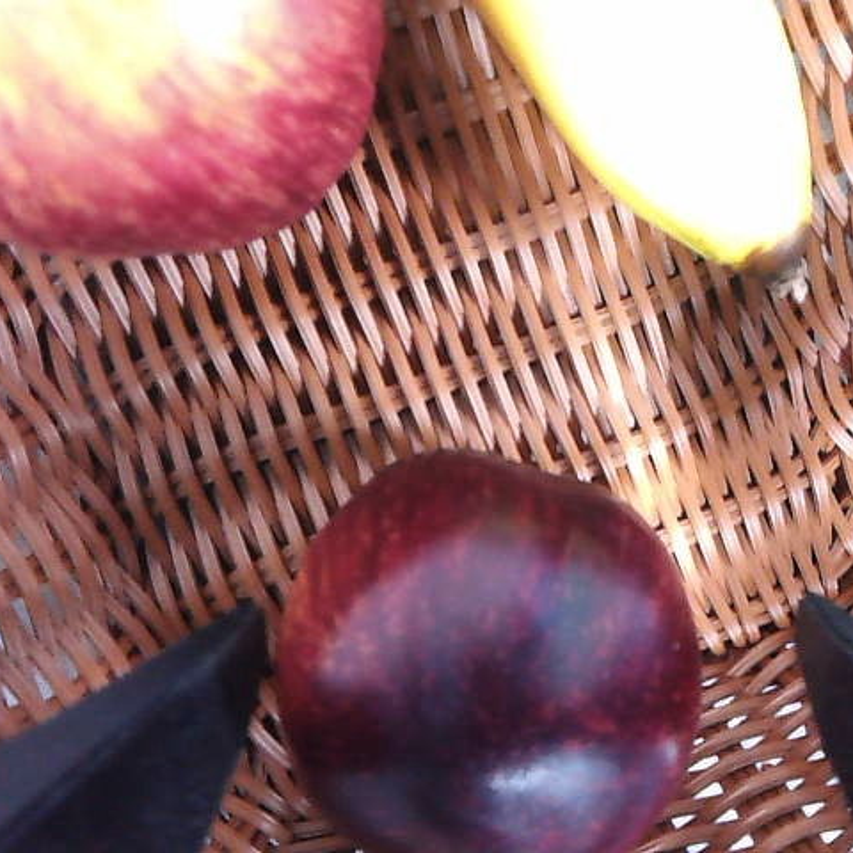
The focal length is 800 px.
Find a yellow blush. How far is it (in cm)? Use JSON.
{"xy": [150, 116], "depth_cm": 8.8}
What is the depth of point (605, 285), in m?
0.156
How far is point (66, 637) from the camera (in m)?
0.136
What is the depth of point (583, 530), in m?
0.105
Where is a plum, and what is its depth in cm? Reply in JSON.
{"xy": [487, 660], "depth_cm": 9.4}
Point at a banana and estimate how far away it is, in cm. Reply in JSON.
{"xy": [679, 107], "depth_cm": 11.2}
